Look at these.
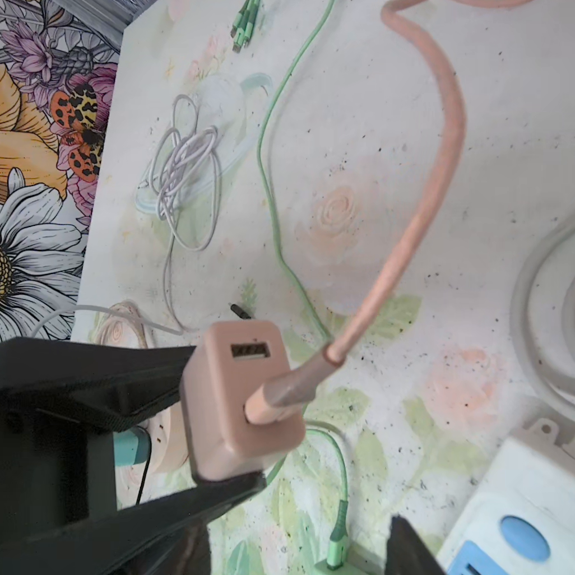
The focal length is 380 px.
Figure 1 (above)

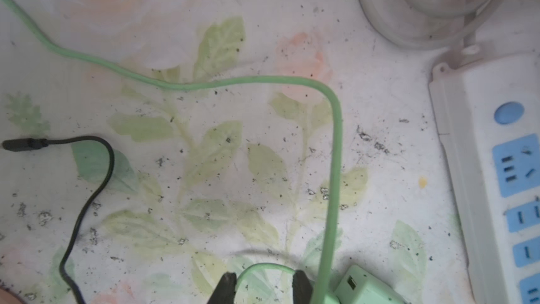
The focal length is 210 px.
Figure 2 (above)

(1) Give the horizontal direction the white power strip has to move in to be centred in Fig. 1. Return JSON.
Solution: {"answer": "left"}
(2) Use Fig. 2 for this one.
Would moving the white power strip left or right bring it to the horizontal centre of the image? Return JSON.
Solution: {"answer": "left"}
